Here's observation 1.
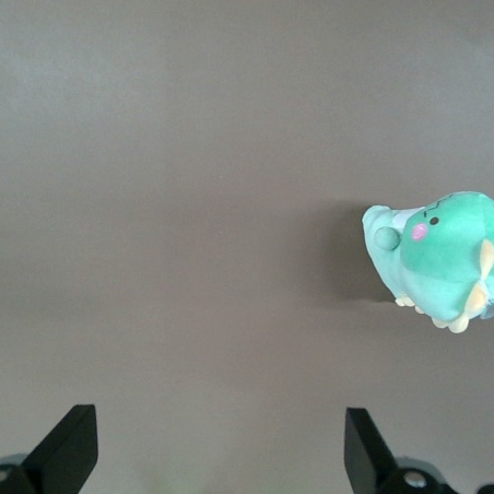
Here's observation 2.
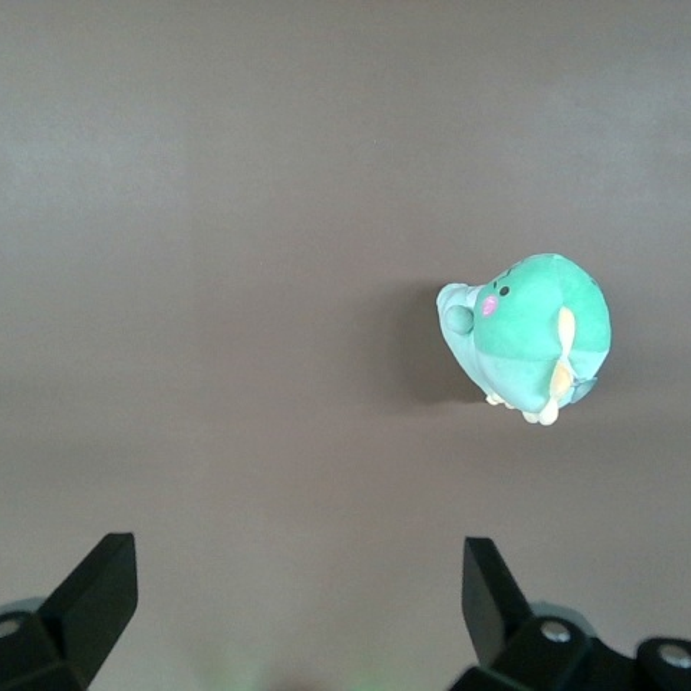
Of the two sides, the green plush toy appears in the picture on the right.
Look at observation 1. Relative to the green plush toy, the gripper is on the left.
